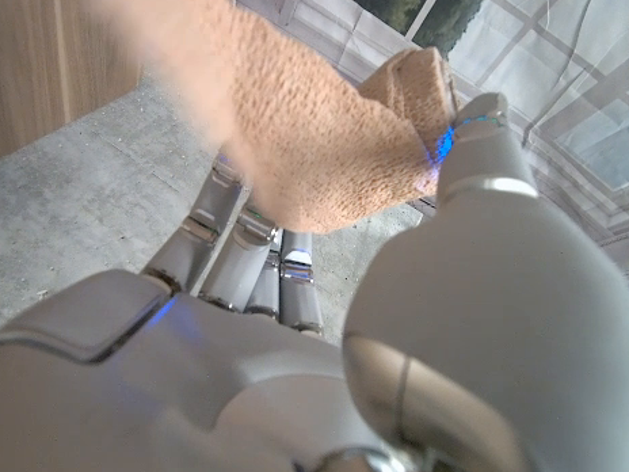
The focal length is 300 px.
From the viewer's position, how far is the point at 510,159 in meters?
0.080

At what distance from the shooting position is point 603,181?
502 mm

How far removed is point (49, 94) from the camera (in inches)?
14.93

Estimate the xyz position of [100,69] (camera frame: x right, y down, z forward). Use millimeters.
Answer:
(-336, -241, 445)

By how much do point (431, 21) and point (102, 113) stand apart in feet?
1.737

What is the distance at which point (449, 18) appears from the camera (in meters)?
0.440

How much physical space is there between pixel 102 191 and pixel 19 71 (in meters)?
0.154

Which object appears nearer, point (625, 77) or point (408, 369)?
point (408, 369)

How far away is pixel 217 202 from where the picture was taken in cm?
11.7

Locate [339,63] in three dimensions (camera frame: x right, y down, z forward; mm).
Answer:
(37, -254, 497)

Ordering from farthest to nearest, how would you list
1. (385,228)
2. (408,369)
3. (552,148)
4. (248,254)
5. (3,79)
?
(385,228)
(552,148)
(3,79)
(248,254)
(408,369)

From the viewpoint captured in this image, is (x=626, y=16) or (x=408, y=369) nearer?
(x=408, y=369)

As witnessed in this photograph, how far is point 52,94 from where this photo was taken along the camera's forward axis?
0.385m

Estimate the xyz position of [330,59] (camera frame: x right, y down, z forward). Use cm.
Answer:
(2.2, -26.0, 49.6)

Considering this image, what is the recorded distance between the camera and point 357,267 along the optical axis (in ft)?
2.022

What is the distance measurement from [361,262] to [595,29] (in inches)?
16.89

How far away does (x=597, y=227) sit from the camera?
0.547 metres

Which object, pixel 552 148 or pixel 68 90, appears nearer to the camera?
pixel 68 90

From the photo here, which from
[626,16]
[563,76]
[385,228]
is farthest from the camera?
[385,228]

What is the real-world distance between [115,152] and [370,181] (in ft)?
1.630

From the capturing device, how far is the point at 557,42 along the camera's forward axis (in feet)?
1.411

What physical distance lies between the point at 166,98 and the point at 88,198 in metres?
0.279

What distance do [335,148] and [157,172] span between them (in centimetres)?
46.9
